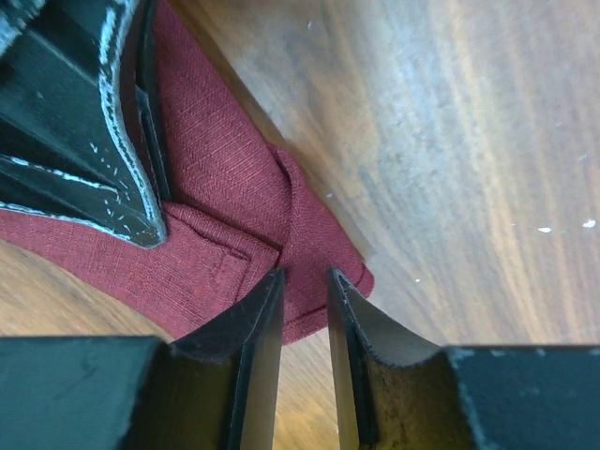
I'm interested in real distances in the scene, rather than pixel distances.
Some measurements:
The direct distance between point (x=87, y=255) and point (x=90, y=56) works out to 10.8 cm.
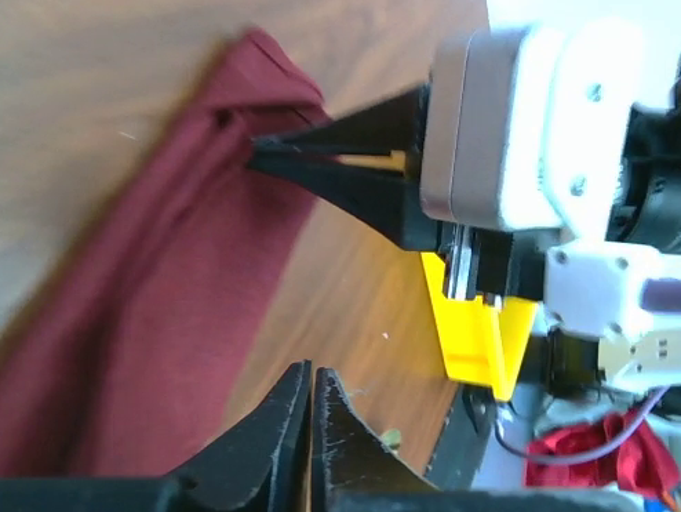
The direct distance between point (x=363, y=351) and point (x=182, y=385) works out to 18.6 cm.
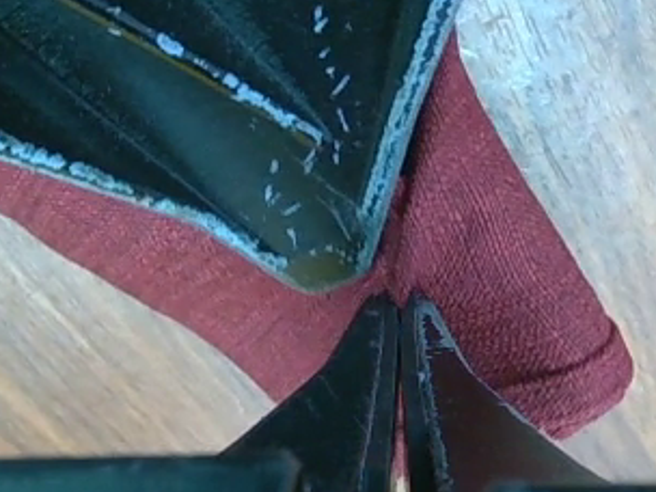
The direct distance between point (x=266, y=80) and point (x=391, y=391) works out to 4.1 cm.
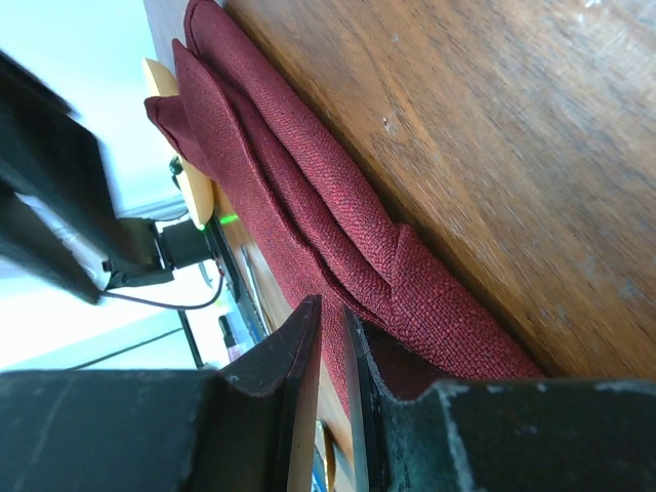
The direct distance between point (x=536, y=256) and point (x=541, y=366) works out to 2.4 cm.
